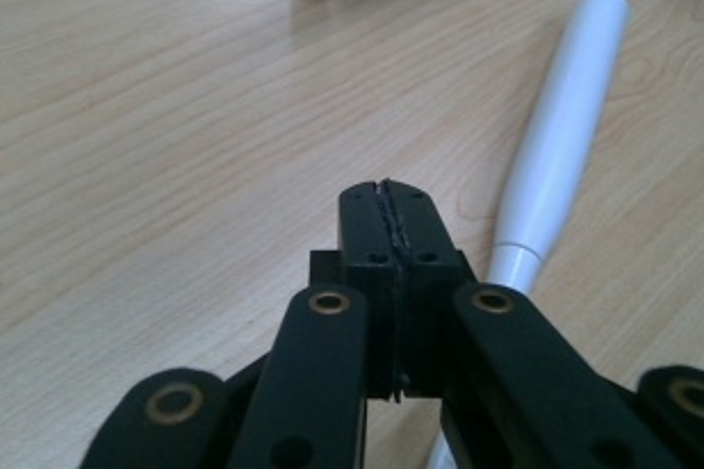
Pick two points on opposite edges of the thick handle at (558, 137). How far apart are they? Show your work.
True span: about 2.3 cm
Endpoints: (526, 127), (589, 148)
Span in the image = sqrt((589 - 526)^2 + (148 - 127)^2) = 66 px
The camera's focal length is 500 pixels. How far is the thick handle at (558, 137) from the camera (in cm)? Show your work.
Depth = focal length * true span / span in the image = 500 * 2.3 / 66 = 17.4 cm
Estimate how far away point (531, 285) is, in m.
0.156
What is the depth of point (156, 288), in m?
0.156
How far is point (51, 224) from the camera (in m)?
0.163
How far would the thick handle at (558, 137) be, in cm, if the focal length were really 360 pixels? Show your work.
Depth = focal length * true span / span in the image = 360 * 2.3 / 66 = 12.5 cm
